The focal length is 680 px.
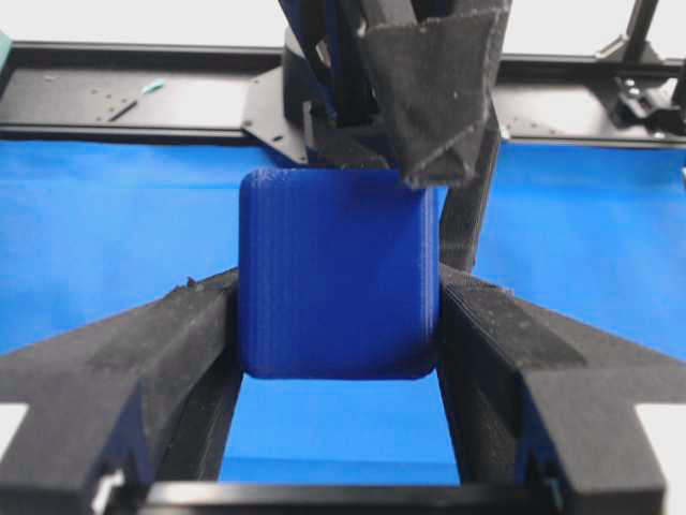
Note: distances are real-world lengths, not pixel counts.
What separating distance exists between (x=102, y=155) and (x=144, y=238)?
0.389 ft

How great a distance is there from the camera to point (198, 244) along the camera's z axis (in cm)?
55.3

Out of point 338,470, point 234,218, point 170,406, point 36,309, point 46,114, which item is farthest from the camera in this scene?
point 46,114

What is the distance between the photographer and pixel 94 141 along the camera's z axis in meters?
0.644

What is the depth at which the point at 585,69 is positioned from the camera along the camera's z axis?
2.474 ft

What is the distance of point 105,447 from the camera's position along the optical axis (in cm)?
8.4

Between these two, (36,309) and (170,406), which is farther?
(36,309)

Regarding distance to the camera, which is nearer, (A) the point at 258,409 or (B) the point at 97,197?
(A) the point at 258,409

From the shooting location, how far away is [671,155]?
61.3 cm

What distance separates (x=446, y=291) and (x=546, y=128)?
59.4 cm

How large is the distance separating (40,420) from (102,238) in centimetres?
49.1

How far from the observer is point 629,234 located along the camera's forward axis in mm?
569

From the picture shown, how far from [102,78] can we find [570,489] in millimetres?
756

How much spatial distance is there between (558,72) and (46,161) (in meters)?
0.543

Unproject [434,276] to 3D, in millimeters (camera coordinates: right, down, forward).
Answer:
(19, 4, 122)

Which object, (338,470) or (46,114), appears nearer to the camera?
(338,470)

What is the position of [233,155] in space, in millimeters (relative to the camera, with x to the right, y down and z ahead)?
(-90, -90, 625)

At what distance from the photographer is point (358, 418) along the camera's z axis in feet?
1.437

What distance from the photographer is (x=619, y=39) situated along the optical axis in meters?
0.745

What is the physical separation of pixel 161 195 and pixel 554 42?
0.511 m

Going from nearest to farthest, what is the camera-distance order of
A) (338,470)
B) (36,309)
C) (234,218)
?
(338,470) → (36,309) → (234,218)

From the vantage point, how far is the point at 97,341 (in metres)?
0.105

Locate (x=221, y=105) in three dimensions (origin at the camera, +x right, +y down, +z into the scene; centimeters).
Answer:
(-11.4, -15.2, 70.6)
